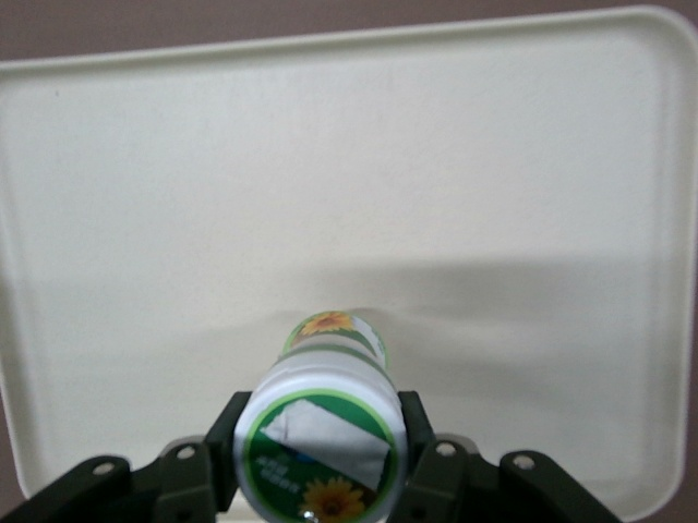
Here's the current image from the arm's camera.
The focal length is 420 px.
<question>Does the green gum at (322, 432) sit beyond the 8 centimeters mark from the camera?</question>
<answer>Yes</answer>
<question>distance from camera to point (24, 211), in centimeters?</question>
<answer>23.7 centimeters</answer>
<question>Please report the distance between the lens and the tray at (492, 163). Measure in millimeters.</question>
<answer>220 millimeters</answer>
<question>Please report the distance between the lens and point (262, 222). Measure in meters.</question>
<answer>0.231 meters</answer>
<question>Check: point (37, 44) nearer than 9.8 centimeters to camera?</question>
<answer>No</answer>
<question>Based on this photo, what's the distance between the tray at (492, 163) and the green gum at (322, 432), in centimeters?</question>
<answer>16.3 centimeters</answer>
